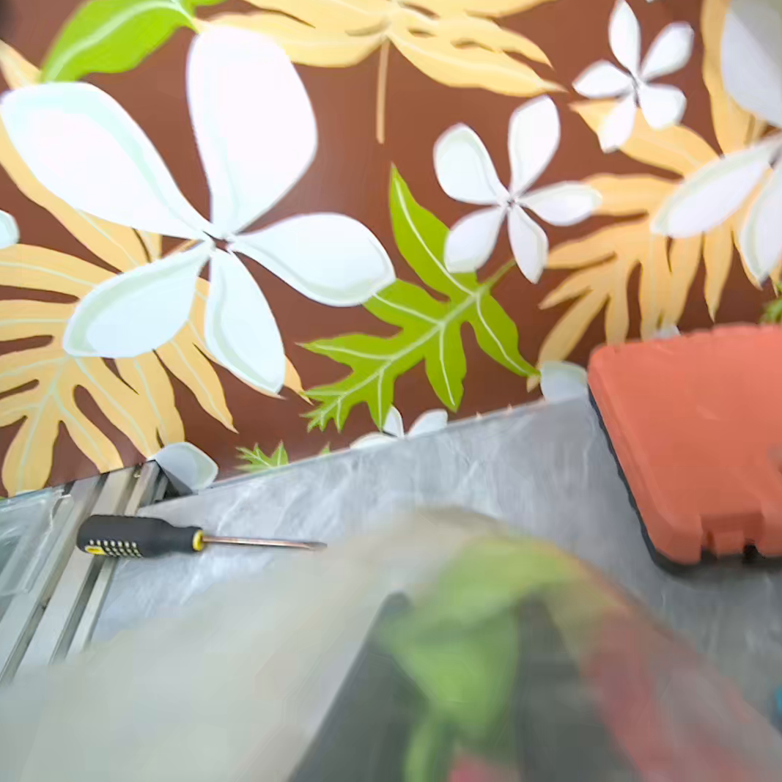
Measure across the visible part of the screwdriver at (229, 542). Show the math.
Real size ≈ 19.1 cm
Opposite edges: (77, 533), (323, 548)
Size in pixels = √((323 - 77)² + (548 - 533)²) = 246 px
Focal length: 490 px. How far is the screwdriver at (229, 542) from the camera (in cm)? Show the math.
Depth = focal length × real size / size in pixels = 490 × 19.1 / 246 = 38.0 cm
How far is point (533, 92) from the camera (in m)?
0.374
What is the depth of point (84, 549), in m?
0.380
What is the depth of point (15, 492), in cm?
44.8
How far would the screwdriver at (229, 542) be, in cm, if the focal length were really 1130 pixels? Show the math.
Depth = focal length × real size / size in pixels = 1130 × 19.1 / 246 = 87.7 cm
